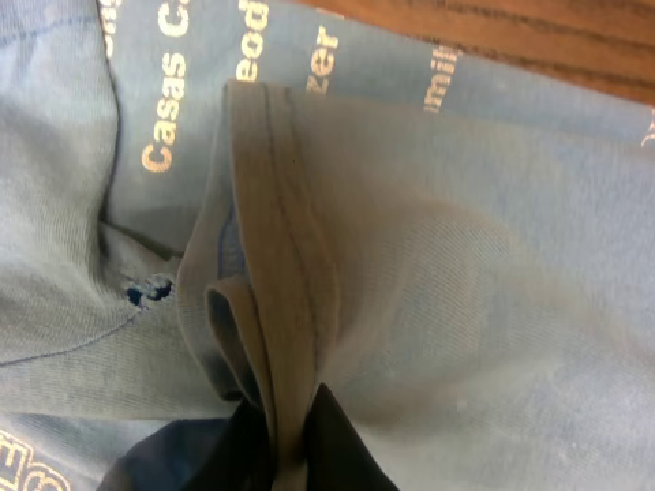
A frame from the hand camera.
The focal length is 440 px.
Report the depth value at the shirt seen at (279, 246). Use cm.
Depth: 12.1 centimeters.
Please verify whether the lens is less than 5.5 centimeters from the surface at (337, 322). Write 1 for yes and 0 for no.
0
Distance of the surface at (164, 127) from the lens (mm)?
Roughly 124 millimeters.
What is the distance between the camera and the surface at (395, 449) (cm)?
The surface at (395, 449) sits about 14.3 centimeters away.
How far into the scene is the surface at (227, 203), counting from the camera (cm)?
12.3 centimeters, roughly.
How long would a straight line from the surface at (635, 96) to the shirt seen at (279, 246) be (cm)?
The distance is about 11.0 centimeters.
